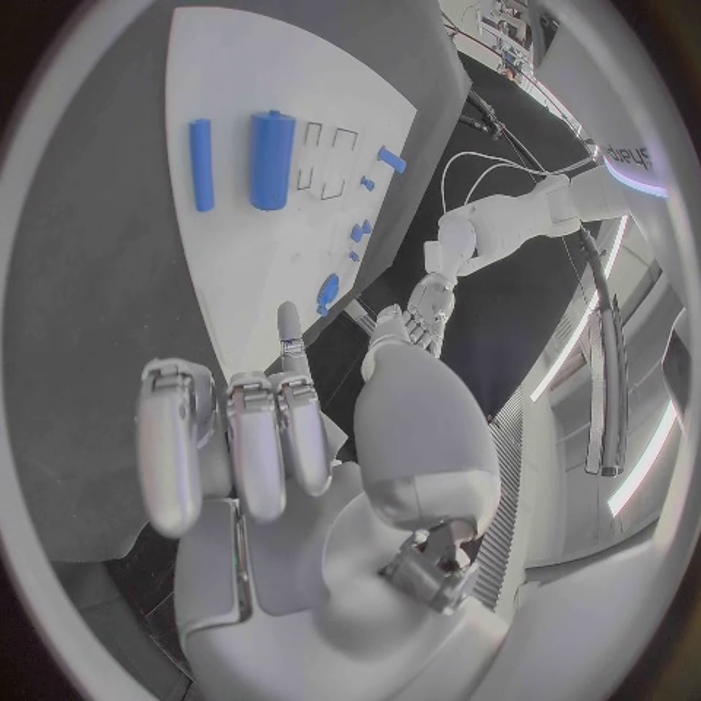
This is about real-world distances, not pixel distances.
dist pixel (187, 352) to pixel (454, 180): 976 millimeters.
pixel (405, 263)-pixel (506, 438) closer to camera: Pixel (405, 263).
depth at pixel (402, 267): 985 millimeters.
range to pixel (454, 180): 638 millimeters.
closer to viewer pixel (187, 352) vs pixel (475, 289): Pixel (187, 352).
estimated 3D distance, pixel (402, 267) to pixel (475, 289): 391 millimeters.
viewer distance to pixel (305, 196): 197 millimeters.
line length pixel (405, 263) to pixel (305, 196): 876 millimeters.
